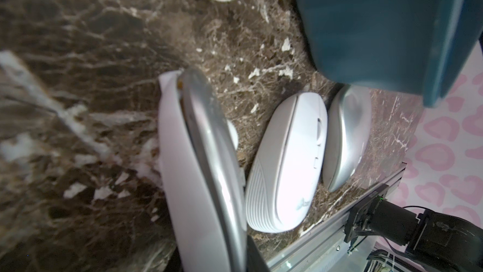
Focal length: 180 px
The arm's lateral step to align the jaws with the white mouse at (283, 179) is 0.040 m to the right.
For the fingertips to be even with the white mouse at (283, 179), the arm must advance 0.026 m.
